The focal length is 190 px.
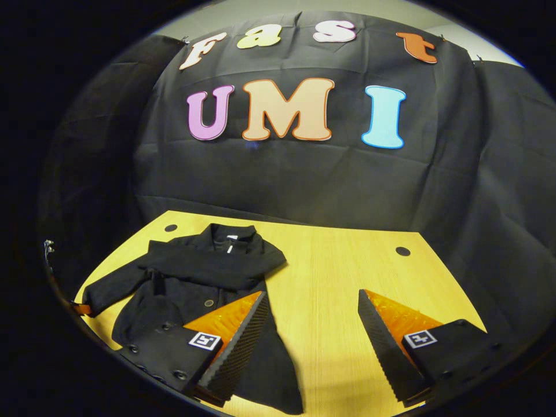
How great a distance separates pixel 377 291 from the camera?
1.179ft

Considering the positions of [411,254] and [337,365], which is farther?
[411,254]

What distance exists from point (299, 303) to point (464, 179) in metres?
0.841

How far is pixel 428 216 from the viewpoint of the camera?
1.999 ft

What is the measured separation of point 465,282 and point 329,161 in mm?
895

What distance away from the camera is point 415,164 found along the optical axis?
572mm

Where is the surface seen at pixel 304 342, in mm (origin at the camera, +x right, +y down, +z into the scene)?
(36, 266, 255)

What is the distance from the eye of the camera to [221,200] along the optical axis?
34.20 inches

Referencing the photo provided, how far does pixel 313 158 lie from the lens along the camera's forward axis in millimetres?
704

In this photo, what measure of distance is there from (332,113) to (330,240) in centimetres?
52.7

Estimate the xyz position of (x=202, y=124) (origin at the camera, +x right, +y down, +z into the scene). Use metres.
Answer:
(-0.364, -0.444, 0.758)

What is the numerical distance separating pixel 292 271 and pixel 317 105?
2.158 ft

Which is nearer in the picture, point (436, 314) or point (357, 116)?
point (436, 314)

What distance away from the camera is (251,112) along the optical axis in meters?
0.693

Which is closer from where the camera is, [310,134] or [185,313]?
[185,313]

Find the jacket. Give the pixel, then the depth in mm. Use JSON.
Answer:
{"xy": [175, 289], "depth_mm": 350}

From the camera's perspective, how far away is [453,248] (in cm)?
59.9

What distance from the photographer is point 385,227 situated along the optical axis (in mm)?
684
